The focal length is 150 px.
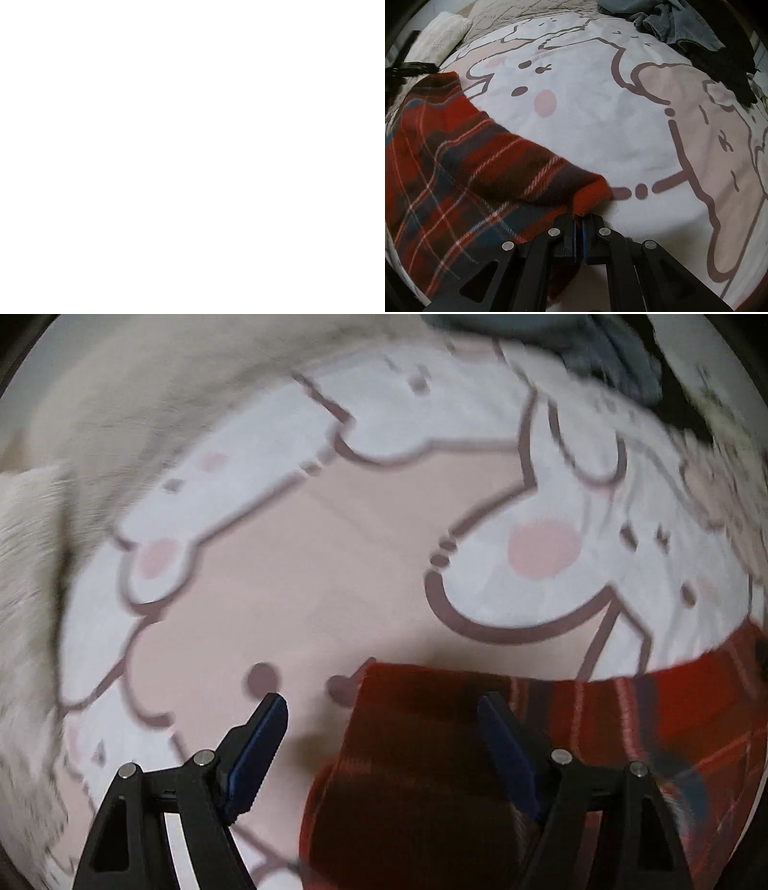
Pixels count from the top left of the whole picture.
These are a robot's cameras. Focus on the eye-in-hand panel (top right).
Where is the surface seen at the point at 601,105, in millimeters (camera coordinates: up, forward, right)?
(68, 158, 28)

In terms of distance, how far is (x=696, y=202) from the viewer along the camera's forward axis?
11.2 cm

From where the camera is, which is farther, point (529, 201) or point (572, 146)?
point (572, 146)

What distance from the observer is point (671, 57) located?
0.194m

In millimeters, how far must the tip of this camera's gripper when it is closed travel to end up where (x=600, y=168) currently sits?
40

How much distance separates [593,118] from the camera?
153mm

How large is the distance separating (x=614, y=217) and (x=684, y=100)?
0.187 m

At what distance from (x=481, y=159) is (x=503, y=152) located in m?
0.024

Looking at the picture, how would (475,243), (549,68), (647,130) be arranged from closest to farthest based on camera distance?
(475,243) < (647,130) < (549,68)

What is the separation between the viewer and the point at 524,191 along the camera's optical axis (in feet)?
0.374

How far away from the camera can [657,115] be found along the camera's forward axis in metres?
0.149

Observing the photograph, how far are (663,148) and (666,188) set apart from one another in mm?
42

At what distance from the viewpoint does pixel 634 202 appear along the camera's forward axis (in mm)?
121

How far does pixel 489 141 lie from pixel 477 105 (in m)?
0.116

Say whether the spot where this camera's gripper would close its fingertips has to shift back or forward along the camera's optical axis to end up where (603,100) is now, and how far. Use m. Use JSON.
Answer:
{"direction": "forward", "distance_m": 0.031}

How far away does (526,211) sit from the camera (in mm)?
115

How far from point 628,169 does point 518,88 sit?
0.183 m

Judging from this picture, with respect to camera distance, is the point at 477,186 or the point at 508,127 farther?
the point at 508,127

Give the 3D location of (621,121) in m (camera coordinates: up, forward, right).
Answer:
(0.047, 0.149, 0.048)

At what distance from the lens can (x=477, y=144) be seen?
12.1 cm

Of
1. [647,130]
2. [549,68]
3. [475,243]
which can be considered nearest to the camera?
[475,243]

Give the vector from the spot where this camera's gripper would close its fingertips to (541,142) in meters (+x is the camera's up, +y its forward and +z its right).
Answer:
(0.060, 0.019, -0.037)

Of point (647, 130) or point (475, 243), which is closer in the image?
point (475, 243)

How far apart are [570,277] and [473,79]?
373 mm

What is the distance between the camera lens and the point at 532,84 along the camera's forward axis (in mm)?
182

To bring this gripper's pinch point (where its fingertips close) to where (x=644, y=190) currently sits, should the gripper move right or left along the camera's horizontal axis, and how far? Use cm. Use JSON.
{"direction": "right", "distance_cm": 6.1}

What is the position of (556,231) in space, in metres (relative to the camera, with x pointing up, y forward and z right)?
(-0.037, 0.077, -0.012)
